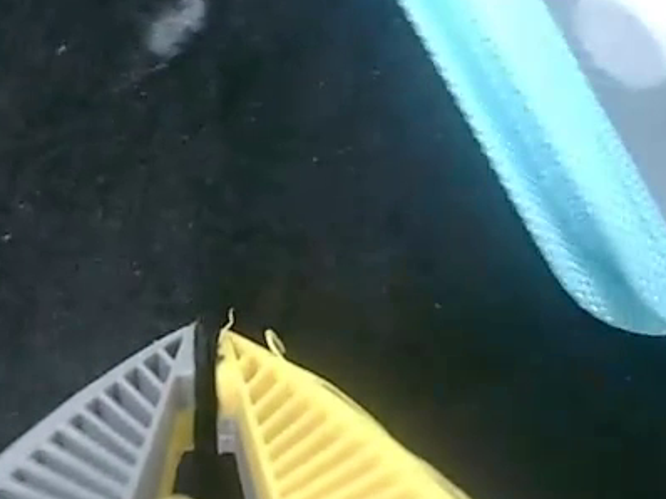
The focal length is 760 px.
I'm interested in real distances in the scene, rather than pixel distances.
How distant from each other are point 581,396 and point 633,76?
0.067 metres

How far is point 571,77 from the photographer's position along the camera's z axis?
0.152m

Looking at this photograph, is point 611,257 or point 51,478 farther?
point 611,257

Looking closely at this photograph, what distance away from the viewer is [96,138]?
0.495ft

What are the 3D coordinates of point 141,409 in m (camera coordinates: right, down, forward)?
(-0.028, 0.023, 0.110)

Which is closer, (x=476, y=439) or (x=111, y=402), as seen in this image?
(x=111, y=402)

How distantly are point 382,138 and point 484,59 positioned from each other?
0.025 metres

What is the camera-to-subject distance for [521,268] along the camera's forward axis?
0.160m

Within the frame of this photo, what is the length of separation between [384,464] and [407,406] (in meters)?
0.057

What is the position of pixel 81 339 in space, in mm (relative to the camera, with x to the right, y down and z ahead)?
(-50, 18, 149)

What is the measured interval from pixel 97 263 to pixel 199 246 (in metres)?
0.021

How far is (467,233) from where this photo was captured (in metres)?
0.159

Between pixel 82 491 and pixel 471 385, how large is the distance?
3.45 inches

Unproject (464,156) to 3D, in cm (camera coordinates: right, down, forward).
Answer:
(2.7, -1.9, 16.0)

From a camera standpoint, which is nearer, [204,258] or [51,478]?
[51,478]

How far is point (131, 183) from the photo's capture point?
151 millimetres

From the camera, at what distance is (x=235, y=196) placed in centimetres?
15.4

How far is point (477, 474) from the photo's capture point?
6.21 inches

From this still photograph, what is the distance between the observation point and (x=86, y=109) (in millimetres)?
151

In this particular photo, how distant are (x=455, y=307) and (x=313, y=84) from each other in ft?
0.178

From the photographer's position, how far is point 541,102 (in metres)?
0.152
